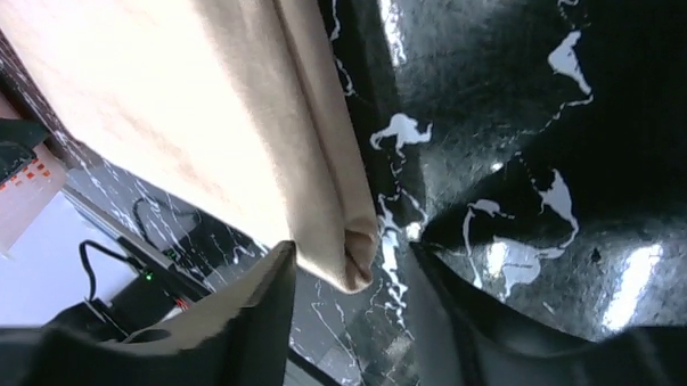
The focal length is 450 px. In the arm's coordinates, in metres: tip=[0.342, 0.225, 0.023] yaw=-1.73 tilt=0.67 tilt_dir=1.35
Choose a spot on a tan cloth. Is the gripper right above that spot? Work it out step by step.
Tan cloth: pixel (166, 30)
Where the gripper would land: (350, 249)
Gap right in the image ≈ -0.063 m
Gap up in the image ≈ 0.061 m
Image right, in the arm's axes = (cos(yaw), sin(yaw)) = (cos(-1.73), sin(-1.73)) = (-0.159, -0.987)
Image up, in the arm's axes = (-sin(yaw), cos(yaw)) = (0.987, -0.159)
Move = gap right × image right + gap up × image up = -0.063 × (-0.159, -0.987) + 0.061 × (0.987, -0.159) = (0.070, 0.052) m
Goal = tip + move = (0.342, 0.225) + (0.070, 0.052) = (0.412, 0.277) m
Length of the move = √(0.070² + 0.052²) = 0.087 m
Lined up (within 0.02 m)? 0.087 ≥ 0.02, so no
